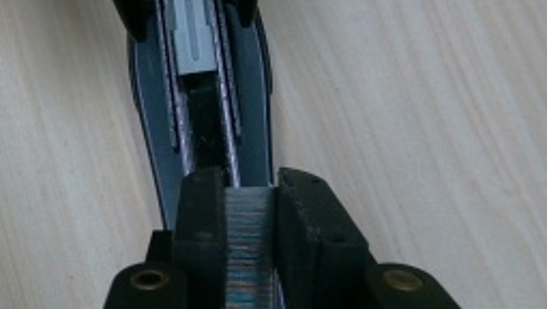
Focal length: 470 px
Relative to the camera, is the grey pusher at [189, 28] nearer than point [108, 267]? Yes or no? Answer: Yes
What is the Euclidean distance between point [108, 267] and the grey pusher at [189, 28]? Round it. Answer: 10 centimetres
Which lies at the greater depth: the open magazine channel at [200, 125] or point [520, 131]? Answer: Point [520, 131]
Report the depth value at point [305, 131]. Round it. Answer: 19 centimetres
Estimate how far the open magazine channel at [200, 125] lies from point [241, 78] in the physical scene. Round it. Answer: 3 centimetres
